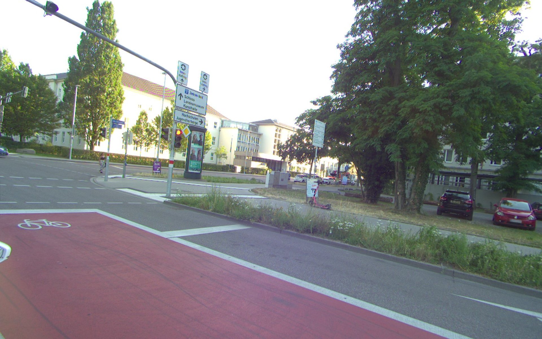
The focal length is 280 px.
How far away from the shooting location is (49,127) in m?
37.4

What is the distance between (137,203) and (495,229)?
51.1 ft

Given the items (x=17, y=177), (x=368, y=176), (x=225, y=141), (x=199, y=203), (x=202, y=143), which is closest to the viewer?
(x=199, y=203)

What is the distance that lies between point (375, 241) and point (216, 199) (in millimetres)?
5527

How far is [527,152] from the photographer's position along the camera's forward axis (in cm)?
2581

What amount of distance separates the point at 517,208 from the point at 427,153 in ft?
26.1

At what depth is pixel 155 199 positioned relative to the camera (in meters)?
11.7

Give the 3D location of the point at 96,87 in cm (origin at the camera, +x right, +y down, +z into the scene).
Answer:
(-2317, -1127, 3666)

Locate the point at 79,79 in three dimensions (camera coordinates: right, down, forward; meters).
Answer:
(-25.62, -12.43, 37.04)

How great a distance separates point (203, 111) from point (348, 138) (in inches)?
443

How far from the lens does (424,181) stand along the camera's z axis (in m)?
15.1

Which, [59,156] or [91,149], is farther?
[91,149]

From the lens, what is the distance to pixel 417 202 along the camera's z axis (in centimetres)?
1529

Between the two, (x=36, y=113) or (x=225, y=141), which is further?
(x=225, y=141)

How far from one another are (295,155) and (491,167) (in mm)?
25609

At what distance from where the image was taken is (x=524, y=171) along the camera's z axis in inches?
963

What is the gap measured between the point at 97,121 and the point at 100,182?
30.2m

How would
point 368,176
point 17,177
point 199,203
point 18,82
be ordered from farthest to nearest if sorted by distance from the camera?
1. point 18,82
2. point 368,176
3. point 17,177
4. point 199,203

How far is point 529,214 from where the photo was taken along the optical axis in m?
14.8

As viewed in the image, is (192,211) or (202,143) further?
(202,143)

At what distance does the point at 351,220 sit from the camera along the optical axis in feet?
26.7

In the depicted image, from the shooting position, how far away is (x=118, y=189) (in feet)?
43.9

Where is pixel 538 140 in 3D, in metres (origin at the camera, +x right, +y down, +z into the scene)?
(23.16, -3.07, 24.24)
